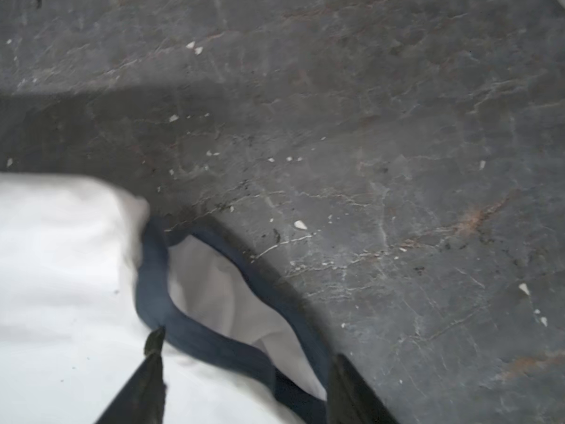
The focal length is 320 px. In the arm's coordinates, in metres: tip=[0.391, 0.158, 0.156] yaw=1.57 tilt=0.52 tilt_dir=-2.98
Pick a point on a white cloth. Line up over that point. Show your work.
White cloth: at (36, 350)
Going straight down, the gripper lands at: (263, 267)
Offset right in the image: about -0.156 m
Offset up in the image: about -0.050 m
Image right, in the arm's axes = (cos(yaw), sin(yaw)) = (cos(1.57), sin(1.57)) = (0.001, 1.000)
Image up, in the arm's axes = (-sin(yaw), cos(yaw)) = (-1.000, 0.001)
Move = offset right * image right + offset up * image up = -0.156 * (0.001, 1.000) + (-0.050) * (-1.000, 0.001) = (0.050, -0.156) m
Target = tip + move = (0.391, 0.158) + (0.050, -0.156) = (0.441, 0.002) m
Distance to move = sqrt(0.050^2 + (-0.156)^2) = 0.164 m
Lined up already (within 0.02 m)? 0.164 >= 0.02, so no
